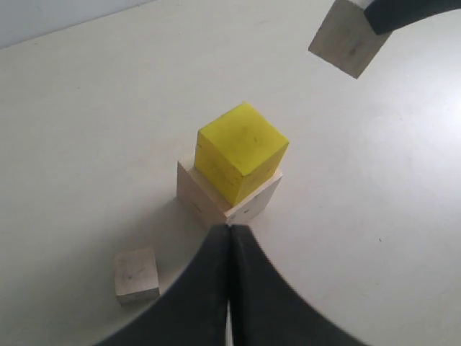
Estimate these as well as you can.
Of the wood block at 137,277 and the yellow cube at 240,149, which is smaller once you account for perspective?
=> The wood block
Horizontally in the photo, is the path from the yellow cube at 240,149 to the wood block at 137,277 to the right or to the left?
=> Left
To get the wood block at 137,277 to the yellow cube at 240,149, which way does it have to go in the frame: down or up?
=> Up
